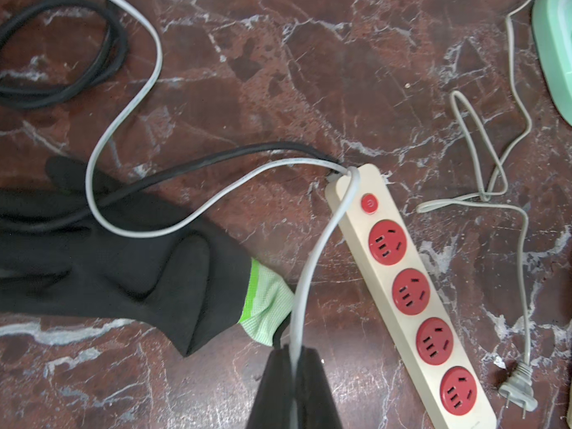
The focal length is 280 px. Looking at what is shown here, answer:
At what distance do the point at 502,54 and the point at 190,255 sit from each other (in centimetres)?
41.7

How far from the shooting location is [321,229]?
263mm

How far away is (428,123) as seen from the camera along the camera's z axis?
0.30 m

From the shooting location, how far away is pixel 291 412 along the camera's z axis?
7.0 centimetres

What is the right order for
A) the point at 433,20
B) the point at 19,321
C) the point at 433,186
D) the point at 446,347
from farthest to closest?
the point at 433,20, the point at 433,186, the point at 446,347, the point at 19,321

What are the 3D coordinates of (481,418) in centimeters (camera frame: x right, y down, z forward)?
(17.2, 16.7, 24.6)

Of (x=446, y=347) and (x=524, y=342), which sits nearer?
(x=446, y=347)

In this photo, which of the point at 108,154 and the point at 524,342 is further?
the point at 524,342

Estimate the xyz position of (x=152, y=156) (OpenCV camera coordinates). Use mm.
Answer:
(-112, -46, 238)

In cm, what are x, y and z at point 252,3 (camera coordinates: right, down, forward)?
(-3.3, -19.4, 26.9)

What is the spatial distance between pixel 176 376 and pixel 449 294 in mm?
264

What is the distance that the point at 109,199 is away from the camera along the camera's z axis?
212mm

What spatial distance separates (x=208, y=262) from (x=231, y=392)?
0.338 ft

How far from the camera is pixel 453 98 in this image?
277 millimetres

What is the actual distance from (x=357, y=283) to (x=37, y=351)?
25.6 cm

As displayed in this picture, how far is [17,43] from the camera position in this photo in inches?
8.85

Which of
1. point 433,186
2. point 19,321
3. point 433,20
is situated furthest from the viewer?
point 433,20

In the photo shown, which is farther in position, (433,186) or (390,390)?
(433,186)

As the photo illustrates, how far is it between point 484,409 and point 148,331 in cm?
29.3

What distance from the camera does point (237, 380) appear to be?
0.774 ft

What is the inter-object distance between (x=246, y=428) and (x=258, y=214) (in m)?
0.19

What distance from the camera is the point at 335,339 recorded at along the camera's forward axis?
256mm

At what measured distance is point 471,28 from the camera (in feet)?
1.06
